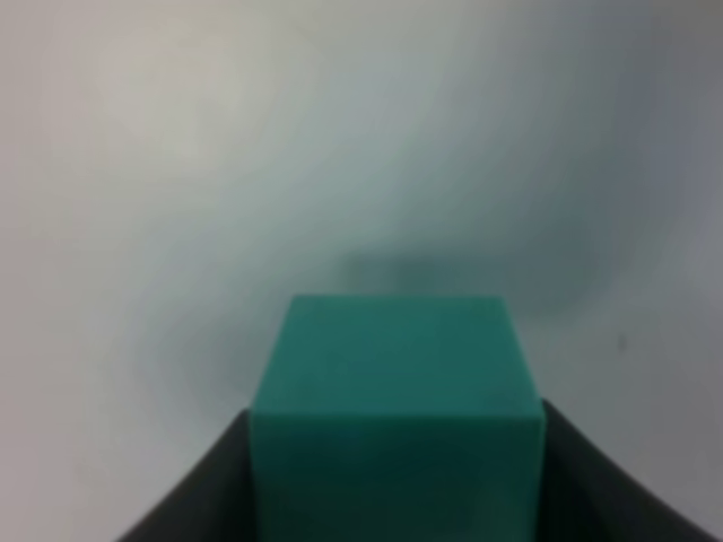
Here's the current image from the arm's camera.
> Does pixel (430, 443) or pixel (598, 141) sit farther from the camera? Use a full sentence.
Ranking pixel (430, 443) and pixel (598, 141) by depth, the farther comes out as pixel (598, 141).
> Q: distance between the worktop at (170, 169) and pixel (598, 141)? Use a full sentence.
distance from the worktop at (170, 169) to pixel (598, 141) is roughly 9.2 cm
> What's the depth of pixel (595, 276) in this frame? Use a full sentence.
Pixel (595, 276) appears at a camera distance of 15.6 cm.
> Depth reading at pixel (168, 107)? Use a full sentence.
The camera sees pixel (168, 107) at a depth of 14.2 cm.
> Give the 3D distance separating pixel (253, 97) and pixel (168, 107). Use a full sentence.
The Euclidean distance from pixel (253, 97) to pixel (168, 107) measures 1.8 cm.
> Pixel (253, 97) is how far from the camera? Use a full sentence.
The distance between the lens and pixel (253, 97) is 14.2 cm.
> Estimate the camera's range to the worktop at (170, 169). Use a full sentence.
The worktop at (170, 169) appears at a camera distance of 14.6 cm.
